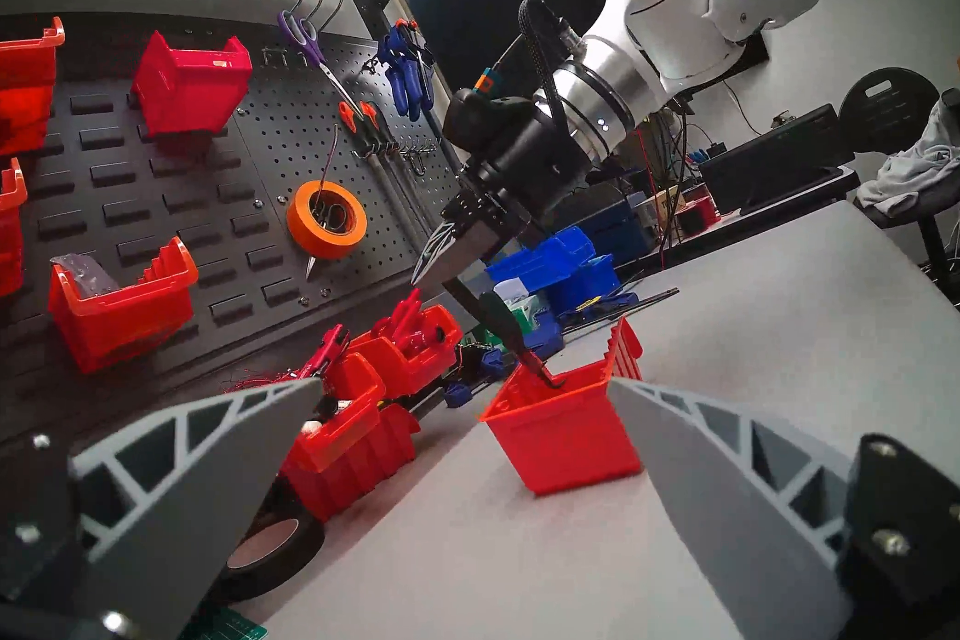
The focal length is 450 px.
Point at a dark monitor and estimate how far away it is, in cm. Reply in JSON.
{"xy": [796, 156], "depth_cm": 87.9}
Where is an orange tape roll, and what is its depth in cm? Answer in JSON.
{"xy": [326, 245], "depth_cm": 61.4}
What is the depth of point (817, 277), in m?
0.446
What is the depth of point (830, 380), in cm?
27.3
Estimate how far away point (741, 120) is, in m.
2.060
